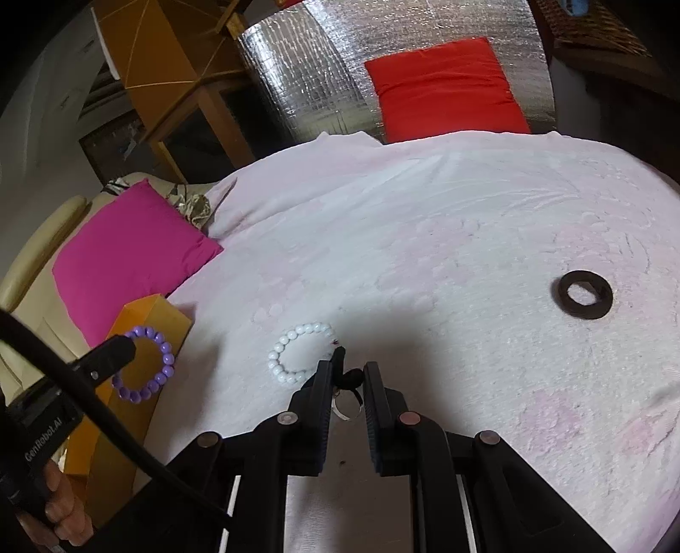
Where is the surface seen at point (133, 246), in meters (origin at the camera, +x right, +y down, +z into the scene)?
(-0.446, -0.112, 0.412)

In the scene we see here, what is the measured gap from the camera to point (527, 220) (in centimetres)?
20.8

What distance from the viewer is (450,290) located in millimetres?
195

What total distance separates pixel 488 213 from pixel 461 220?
0.033 metres

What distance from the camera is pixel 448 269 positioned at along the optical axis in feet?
0.689

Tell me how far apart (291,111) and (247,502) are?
107.8 centimetres

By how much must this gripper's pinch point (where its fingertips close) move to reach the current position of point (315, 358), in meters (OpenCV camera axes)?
(-0.025, 0.011, 0.079)

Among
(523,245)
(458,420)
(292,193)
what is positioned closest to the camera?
(458,420)

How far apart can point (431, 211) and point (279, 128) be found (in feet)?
2.935

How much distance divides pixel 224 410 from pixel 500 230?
30.6cm

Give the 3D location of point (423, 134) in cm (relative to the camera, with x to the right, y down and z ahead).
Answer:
(19.8, -41.7, 54.2)

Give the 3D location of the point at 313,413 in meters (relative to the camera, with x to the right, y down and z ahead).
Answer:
(-0.010, 0.038, 0.082)

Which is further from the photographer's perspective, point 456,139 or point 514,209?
point 456,139

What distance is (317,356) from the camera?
209 mm

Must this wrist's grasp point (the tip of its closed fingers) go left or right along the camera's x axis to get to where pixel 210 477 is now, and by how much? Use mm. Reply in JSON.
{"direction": "left", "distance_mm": 36}

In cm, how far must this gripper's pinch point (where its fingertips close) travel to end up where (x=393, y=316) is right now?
8.6

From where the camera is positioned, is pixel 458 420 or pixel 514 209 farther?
pixel 514 209

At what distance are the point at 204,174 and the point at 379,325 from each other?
101.2 centimetres

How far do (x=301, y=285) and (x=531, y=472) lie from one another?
0.854 ft

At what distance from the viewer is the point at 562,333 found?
13.0 cm

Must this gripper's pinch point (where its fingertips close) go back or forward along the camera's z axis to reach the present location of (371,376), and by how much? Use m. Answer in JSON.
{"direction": "back", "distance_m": 0.022}

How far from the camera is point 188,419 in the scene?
0.681 feet

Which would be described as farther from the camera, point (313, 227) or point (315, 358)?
point (313, 227)

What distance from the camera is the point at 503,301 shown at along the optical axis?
0.168 meters

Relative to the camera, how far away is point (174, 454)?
18.2 cm

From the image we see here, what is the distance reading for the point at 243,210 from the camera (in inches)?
21.20

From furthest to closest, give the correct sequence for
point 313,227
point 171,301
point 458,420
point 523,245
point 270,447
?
point 171,301, point 313,227, point 523,245, point 458,420, point 270,447
